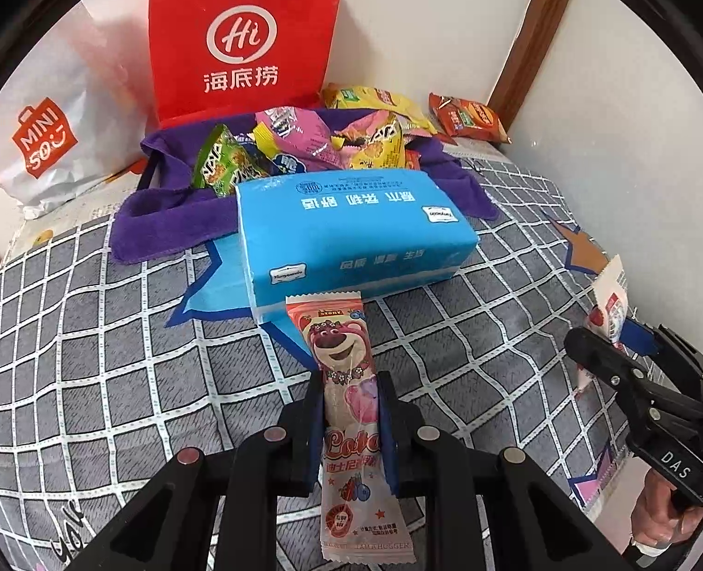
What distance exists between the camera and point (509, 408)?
0.517 feet

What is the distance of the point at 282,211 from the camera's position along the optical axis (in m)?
0.161

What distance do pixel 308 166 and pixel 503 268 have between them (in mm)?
215

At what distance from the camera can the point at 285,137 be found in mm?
233

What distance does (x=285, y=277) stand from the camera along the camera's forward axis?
0.479ft

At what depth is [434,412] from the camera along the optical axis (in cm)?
15.7

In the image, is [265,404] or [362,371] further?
[265,404]

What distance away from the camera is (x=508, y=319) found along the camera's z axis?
0.718 feet

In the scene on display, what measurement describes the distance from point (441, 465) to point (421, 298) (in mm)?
164

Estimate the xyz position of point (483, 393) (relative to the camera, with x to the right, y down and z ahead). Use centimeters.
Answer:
(8.9, 7.1, 16.7)

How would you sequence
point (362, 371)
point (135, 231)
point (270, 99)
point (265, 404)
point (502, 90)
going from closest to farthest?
1. point (362, 371)
2. point (265, 404)
3. point (135, 231)
4. point (270, 99)
5. point (502, 90)

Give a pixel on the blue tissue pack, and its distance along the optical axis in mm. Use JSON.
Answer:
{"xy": [354, 226], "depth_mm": 164}

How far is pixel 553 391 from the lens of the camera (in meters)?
0.178

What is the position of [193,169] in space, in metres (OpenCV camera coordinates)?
(-0.169, -0.128, 0.256)

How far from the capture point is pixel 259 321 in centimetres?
17.7

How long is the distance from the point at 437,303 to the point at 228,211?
17.5cm

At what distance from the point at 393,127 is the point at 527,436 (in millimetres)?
278

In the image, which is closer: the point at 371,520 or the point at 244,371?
the point at 371,520

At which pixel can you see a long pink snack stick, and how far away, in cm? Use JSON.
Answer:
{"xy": [349, 402], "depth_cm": 10.0}
